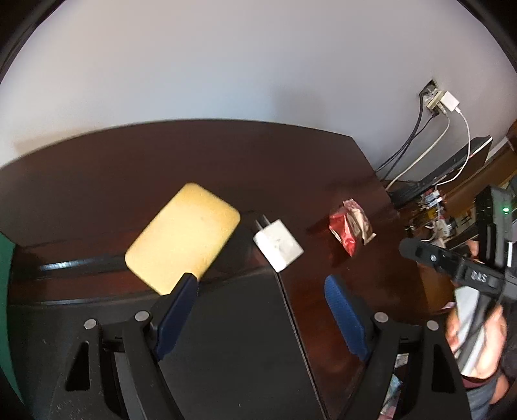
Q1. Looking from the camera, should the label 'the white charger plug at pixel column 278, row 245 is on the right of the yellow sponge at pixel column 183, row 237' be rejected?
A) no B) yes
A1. A)

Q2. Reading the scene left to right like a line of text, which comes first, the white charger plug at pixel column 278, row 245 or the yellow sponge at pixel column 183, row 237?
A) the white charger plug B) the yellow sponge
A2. B)

